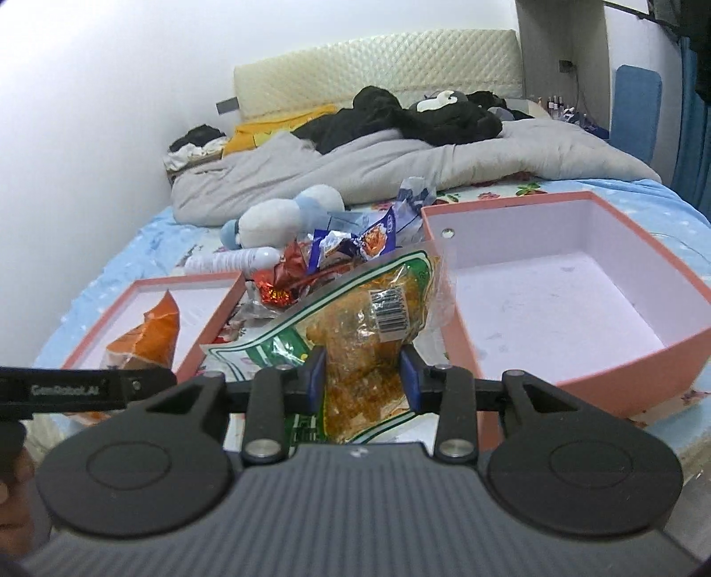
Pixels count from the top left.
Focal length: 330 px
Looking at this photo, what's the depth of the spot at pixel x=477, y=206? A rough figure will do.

47 cm

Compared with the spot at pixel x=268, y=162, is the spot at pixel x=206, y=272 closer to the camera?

Yes

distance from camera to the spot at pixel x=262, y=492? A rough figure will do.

4 cm

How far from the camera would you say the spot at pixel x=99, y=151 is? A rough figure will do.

120 cm

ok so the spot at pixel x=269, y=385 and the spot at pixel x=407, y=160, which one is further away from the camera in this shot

The spot at pixel x=407, y=160

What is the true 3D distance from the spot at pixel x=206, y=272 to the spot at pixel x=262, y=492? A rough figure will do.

63 cm

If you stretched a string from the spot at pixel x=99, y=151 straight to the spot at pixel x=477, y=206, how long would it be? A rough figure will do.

174 cm

